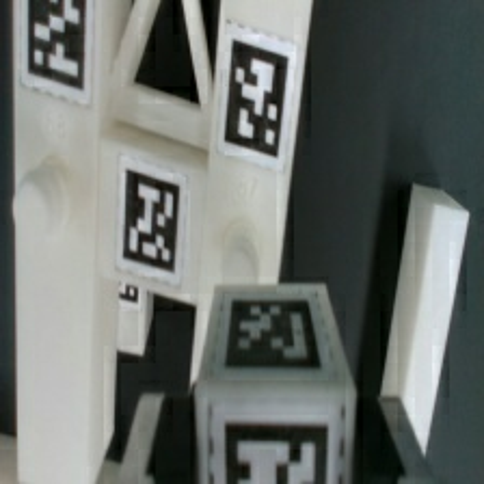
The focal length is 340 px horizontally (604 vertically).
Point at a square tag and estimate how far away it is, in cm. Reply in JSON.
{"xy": [152, 210], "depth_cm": 13.0}
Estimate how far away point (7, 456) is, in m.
0.25
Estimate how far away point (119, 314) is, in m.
0.22
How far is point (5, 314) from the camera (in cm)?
24.8
